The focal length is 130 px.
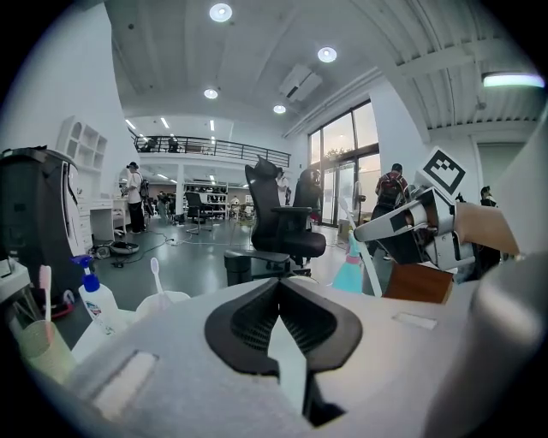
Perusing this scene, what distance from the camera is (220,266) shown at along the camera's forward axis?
137.4cm

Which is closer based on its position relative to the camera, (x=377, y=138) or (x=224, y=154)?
(x=377, y=138)

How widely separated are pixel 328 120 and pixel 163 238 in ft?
21.771

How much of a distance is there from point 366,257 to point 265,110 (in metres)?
7.228

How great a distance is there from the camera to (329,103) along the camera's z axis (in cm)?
364.4

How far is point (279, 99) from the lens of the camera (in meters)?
4.539

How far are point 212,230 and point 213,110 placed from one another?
5318mm

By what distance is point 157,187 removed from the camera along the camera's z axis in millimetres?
4952

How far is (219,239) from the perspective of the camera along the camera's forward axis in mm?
2496

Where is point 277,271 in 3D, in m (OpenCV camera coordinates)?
(0.014, 0.492, 1.085)

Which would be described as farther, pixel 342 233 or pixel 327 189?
pixel 327 189

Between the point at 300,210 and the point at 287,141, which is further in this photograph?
the point at 287,141

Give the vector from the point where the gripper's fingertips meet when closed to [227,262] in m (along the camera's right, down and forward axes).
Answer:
(-0.082, 0.017, 0.073)

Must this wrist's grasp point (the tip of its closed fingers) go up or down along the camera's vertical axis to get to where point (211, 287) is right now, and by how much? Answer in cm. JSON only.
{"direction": "down", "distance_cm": 57.0}

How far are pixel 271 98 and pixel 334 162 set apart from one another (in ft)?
12.766

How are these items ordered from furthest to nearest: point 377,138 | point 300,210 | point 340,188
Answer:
point 340,188
point 377,138
point 300,210

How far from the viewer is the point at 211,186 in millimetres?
5490

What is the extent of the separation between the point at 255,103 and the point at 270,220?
6.431m

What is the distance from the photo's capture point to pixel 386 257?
1666 mm

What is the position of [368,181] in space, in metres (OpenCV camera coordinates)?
(2.749, -1.016, 3.320)

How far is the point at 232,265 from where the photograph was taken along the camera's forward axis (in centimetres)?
18.1

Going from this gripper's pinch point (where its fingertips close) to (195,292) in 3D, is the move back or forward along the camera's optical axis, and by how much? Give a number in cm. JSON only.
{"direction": "forward", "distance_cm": 75.0}

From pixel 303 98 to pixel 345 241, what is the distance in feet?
17.727

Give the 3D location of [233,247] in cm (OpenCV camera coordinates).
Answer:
(-71.3, 53.1, 206.0)

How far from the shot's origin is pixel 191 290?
2.886ft

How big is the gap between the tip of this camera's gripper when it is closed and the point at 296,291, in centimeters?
2.7

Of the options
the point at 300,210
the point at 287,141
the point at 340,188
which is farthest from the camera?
the point at 287,141
